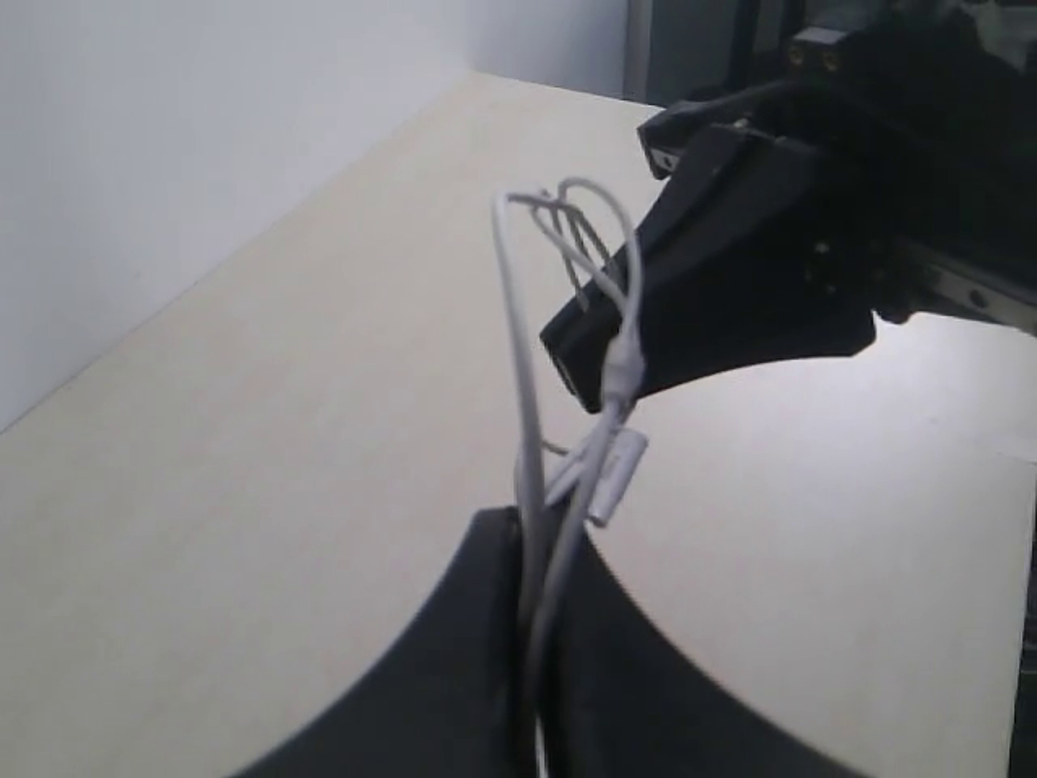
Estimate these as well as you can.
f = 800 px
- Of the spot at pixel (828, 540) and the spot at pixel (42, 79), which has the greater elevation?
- The spot at pixel (42, 79)
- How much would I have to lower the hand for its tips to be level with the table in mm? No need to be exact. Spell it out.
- Three hundred fifty-one millimetres
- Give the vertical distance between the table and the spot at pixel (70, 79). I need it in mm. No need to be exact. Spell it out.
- Two hundred twenty-seven millimetres
